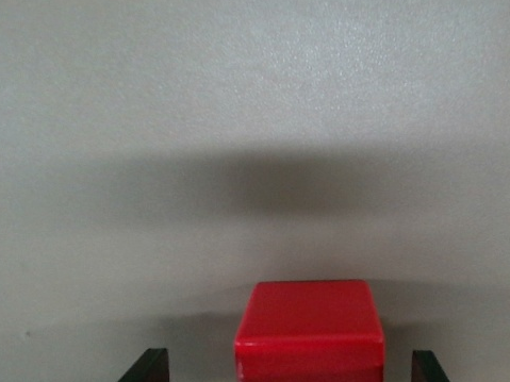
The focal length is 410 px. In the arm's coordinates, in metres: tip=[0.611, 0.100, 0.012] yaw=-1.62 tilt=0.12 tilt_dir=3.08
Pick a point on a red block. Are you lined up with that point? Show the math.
Red block: pixel (309, 343)
Where the gripper would land: (291, 359)
Gap right in the picture ≈ 0.009 m
Gap up in the picture ≈ 0.026 m
Picture right, in the arm's axes = (cos(yaw), sin(yaw)) = (cos(-1.62), sin(-1.62)) = (-0.049, -0.999)
Picture up, in the arm's axes = (-sin(yaw), cos(yaw)) = (0.999, -0.049)
Move = gap right × picture right + gap up × picture up = 0.009 × (-0.049, -0.999) + 0.026 × (0.999, -0.049) = (0.026, -0.010) m
Goal = tip + move = (0.611, 0.100) + (0.026, -0.010) = (0.637, 0.090) m
Distance to move = √(0.026² + (-0.010)²) = 0.028 m
Lined up (within 0.02 m)? 0.028 ≥ 0.02, so no
